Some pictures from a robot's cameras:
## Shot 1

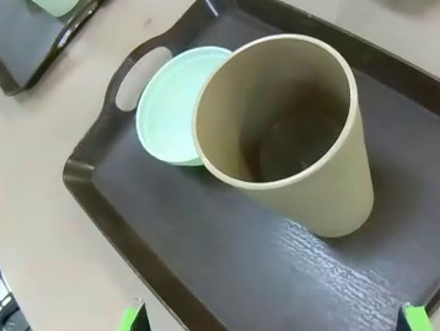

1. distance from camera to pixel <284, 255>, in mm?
Approximately 353 mm
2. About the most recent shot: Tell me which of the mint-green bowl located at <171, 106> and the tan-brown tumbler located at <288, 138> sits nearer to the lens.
The tan-brown tumbler
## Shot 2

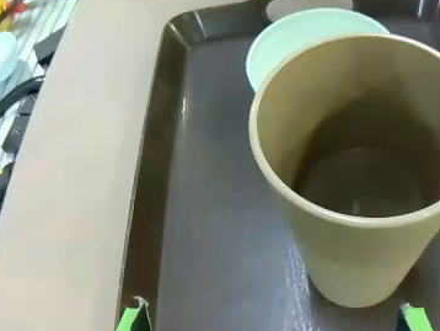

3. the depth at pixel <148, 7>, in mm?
Approximately 498 mm
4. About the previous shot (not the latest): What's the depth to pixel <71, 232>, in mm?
Approximately 473 mm
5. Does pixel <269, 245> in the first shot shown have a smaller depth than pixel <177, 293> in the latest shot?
No
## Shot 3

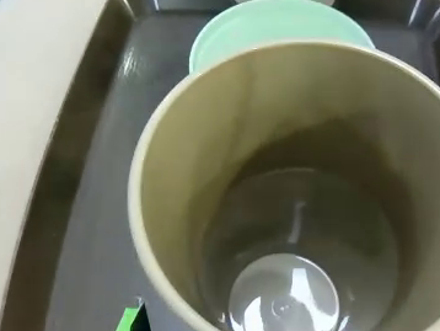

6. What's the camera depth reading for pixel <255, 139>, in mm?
Approximately 151 mm
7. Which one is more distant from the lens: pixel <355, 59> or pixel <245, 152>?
Pixel <245, 152>
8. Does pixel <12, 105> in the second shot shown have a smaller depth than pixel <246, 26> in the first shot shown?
No
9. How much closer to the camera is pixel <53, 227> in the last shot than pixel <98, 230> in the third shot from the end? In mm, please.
188 mm
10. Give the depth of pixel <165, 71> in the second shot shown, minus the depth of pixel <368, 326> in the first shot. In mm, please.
98 mm
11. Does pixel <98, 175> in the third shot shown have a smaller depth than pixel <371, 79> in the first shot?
Yes
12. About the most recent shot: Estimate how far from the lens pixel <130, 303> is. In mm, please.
Approximately 246 mm
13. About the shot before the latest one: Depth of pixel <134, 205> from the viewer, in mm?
Approximately 325 mm
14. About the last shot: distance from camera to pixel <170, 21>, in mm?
Approximately 357 mm
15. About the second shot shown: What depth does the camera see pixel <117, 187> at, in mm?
Approximately 371 mm
